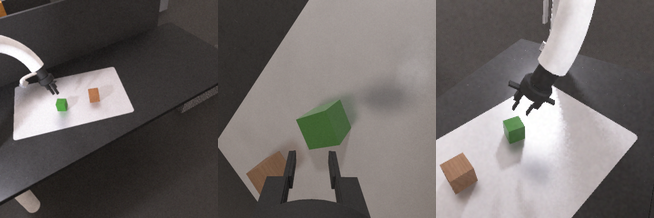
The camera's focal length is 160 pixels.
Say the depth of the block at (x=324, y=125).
about 0.183 meters

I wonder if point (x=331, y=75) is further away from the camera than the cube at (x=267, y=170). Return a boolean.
false

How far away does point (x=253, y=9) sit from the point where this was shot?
about 0.231 meters

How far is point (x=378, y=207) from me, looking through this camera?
about 0.250 meters

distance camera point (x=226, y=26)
about 0.264 meters

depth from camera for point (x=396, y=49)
about 0.175 meters

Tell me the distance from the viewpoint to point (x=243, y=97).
about 0.304 meters

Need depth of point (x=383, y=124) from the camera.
about 0.206 meters

